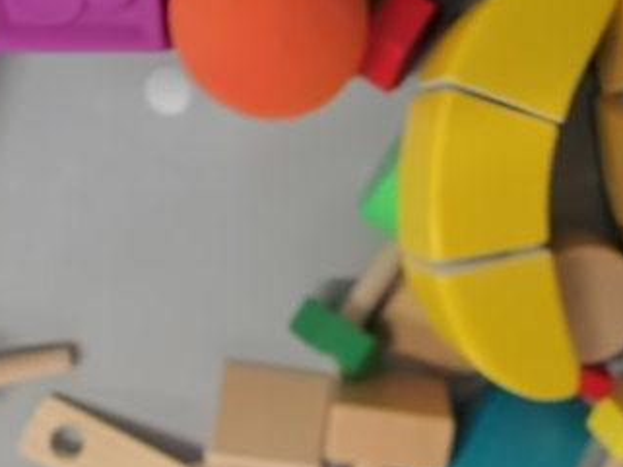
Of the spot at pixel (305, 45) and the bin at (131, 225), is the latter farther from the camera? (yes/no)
yes
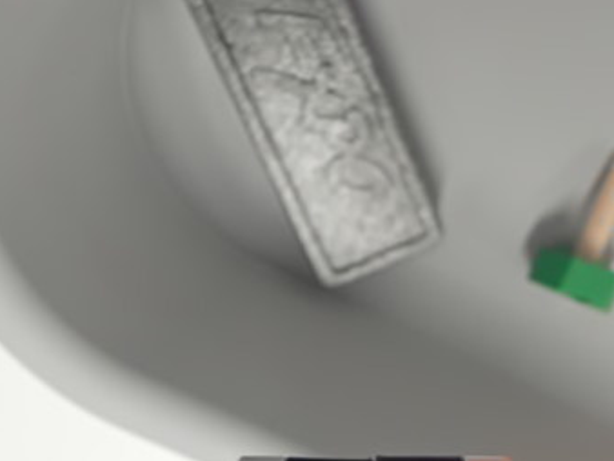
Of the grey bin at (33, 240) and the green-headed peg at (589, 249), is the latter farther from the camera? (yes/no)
yes
